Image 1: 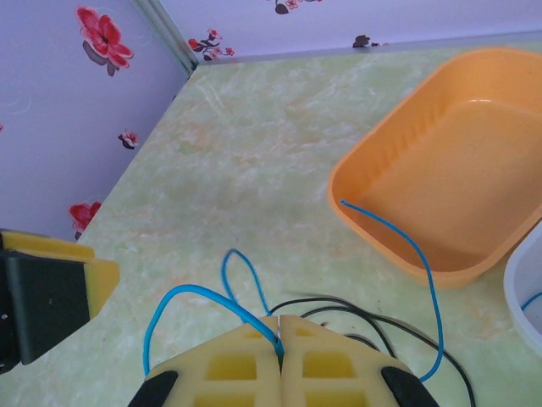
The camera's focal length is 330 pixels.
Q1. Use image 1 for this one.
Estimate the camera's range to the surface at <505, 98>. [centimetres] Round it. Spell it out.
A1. Thirty-five centimetres

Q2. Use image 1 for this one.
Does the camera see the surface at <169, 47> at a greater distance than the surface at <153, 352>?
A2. Yes

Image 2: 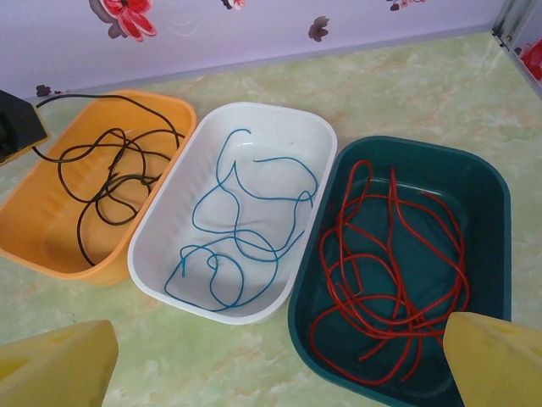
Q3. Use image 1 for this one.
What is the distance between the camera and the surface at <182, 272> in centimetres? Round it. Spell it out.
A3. Forty-three centimetres

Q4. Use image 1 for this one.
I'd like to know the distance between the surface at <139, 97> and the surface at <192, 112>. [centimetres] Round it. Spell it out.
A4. Fifteen centimetres

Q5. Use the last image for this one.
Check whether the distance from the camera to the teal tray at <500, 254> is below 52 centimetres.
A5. Yes

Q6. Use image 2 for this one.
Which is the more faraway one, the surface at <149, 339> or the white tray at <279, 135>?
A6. The white tray at <279, 135>

